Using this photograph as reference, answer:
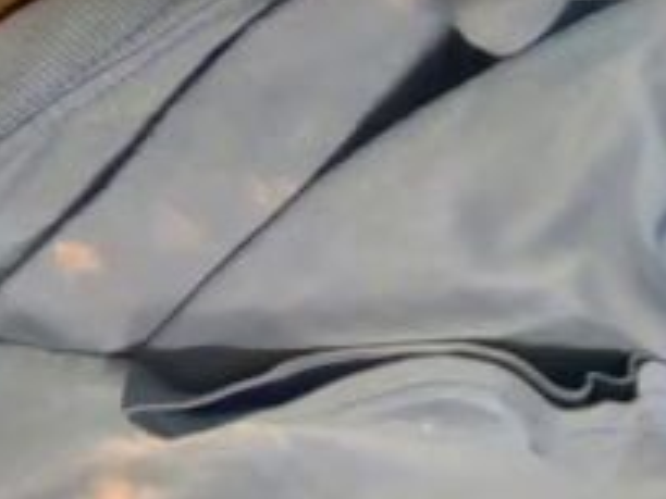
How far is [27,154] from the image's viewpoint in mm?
195

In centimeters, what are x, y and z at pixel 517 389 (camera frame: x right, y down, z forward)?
(4.1, 3.2, 26.1)

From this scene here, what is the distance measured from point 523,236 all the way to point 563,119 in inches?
1.13

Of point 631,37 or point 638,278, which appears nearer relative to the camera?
point 631,37

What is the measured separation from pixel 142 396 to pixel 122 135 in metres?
0.065

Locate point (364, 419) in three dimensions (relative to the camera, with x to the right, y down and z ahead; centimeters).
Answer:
(0.6, 4.0, 26.0)

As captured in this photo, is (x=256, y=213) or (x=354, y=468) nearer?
(x=256, y=213)

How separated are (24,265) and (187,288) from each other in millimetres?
36

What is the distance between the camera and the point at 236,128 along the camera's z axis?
201 mm

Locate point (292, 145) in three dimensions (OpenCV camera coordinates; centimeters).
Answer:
(-0.8, -2.0, 20.7)

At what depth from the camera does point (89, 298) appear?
22.1 centimetres

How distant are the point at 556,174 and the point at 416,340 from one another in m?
0.050

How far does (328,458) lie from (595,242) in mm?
84

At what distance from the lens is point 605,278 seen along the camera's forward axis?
25.4 cm

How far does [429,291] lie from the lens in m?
0.237

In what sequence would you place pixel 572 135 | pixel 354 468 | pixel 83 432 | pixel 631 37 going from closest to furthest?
1. pixel 631 37
2. pixel 572 135
3. pixel 83 432
4. pixel 354 468

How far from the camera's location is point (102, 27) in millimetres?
181

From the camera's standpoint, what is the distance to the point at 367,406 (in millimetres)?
254

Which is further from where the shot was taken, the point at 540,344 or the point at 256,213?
the point at 540,344

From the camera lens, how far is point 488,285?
239 millimetres

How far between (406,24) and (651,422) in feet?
0.454

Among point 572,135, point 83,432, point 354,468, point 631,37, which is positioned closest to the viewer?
point 631,37

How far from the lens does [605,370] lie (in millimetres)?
269
